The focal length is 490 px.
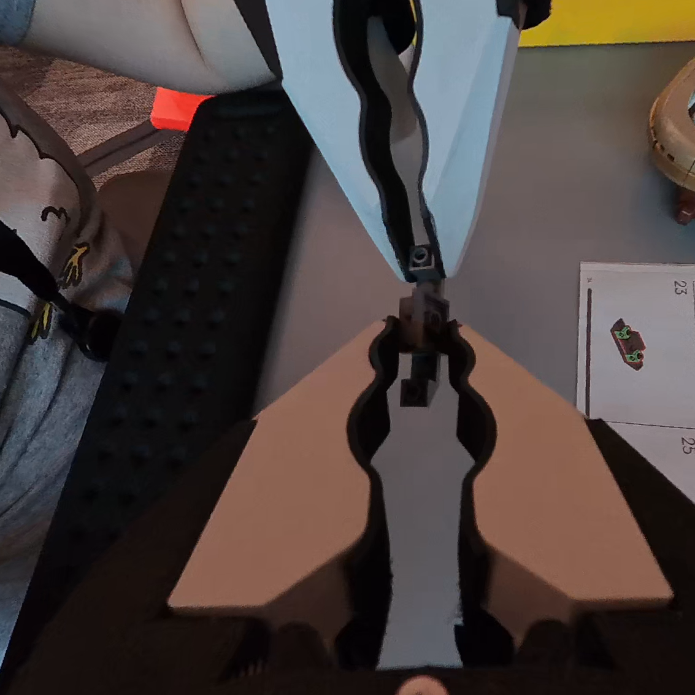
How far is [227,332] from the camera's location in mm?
319

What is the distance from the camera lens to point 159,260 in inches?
14.10

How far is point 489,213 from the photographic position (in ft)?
1.050

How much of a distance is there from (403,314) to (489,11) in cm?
7.4

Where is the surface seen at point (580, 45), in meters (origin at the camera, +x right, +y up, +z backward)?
(0.176, 0.226, -0.351)

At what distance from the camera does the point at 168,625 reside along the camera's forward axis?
65mm

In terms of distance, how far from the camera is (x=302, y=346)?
0.325 m

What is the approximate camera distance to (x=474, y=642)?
22.8cm

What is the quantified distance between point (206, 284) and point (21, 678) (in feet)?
0.952

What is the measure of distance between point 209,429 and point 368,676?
0.843 feet

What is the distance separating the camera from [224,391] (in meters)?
0.305

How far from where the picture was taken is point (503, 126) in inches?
13.56

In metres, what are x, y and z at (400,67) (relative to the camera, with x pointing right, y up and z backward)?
(0.020, 0.095, -0.170)

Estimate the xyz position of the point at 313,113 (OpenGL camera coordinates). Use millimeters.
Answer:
(-8, 64, -140)

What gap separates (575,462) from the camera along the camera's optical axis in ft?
0.258
